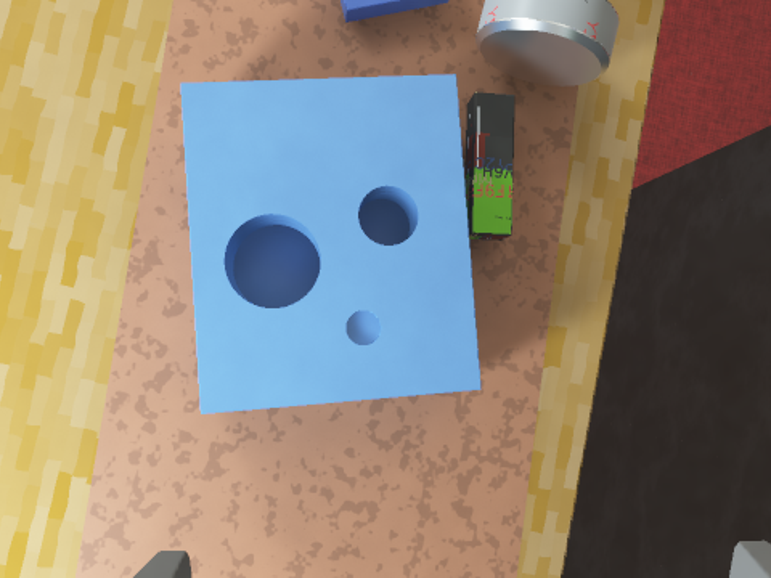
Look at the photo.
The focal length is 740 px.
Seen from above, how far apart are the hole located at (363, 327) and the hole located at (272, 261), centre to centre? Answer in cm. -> about 6.2 centimeters
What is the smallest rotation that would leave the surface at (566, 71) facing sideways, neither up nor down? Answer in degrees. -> about 0 degrees
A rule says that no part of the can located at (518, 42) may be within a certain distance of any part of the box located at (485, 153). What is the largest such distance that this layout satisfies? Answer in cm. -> about 2.0 centimeters
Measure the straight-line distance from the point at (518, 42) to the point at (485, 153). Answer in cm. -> about 6.9 centimeters
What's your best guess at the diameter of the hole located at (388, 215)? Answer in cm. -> about 3.4 centimeters
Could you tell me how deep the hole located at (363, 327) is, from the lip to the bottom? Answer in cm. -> about 0.5 centimeters
